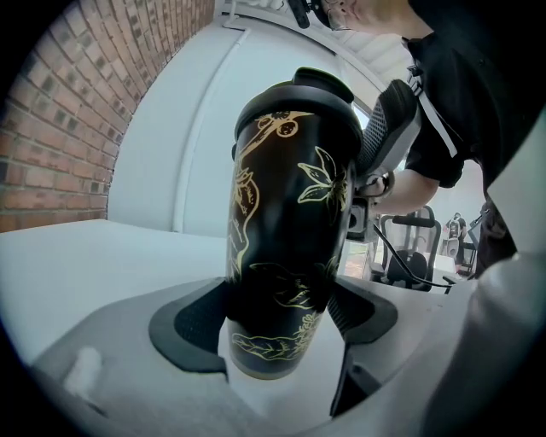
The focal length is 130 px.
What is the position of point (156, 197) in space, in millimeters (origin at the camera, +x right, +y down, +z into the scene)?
(-497, -71, 425)

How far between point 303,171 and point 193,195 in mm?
562

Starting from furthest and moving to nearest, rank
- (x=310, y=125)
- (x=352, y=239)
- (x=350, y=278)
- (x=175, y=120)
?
(x=175, y=120), (x=352, y=239), (x=350, y=278), (x=310, y=125)

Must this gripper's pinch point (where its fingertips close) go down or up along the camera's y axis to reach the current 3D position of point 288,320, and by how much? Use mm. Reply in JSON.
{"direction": "down", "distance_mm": 18}

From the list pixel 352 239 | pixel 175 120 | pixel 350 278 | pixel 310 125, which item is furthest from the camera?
pixel 175 120

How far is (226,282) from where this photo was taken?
0.301 ft

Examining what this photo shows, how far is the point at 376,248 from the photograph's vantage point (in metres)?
1.432

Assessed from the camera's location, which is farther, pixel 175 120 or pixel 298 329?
pixel 175 120

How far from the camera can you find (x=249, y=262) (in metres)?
0.071

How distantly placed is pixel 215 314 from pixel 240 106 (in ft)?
2.551

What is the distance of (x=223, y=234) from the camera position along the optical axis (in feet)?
1.777

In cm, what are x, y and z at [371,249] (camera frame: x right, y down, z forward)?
(126.9, 46.4, 143.6)

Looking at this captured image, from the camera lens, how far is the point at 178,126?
0.433 m

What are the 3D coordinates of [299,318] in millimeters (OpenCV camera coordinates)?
(17, 72, 73)

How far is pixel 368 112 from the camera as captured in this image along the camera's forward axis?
1.347 m

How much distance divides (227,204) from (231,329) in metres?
0.502

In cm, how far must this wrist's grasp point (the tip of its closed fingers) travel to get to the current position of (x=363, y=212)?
9.8

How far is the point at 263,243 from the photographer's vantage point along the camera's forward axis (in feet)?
0.222

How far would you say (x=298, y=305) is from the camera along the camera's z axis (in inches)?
2.82

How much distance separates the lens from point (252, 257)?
7.0 centimetres

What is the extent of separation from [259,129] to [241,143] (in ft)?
0.057

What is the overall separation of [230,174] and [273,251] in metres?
0.547

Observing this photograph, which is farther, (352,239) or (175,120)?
(175,120)

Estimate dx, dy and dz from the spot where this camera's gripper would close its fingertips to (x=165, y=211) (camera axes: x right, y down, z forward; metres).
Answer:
(-0.461, -0.067, 0.331)

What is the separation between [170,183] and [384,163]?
0.641 m

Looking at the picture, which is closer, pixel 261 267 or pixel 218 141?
pixel 261 267

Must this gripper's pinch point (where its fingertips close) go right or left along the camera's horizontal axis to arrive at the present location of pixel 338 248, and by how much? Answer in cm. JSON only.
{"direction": "right", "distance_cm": 3.3}
